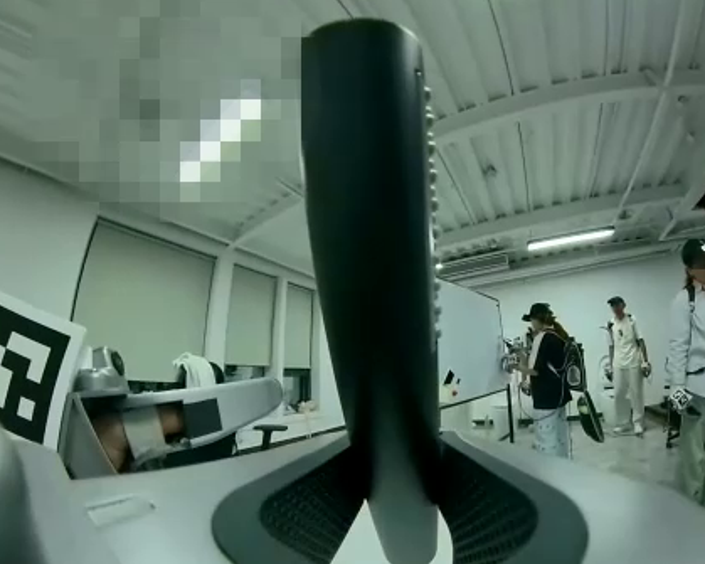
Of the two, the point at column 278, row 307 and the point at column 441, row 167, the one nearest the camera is the point at column 441, row 167.
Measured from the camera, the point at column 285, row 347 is 3.9 metres away.
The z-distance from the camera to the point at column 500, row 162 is 2.0 metres.
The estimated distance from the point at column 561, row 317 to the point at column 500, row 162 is 2.7 metres.
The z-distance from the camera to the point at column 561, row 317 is 3.0 metres.
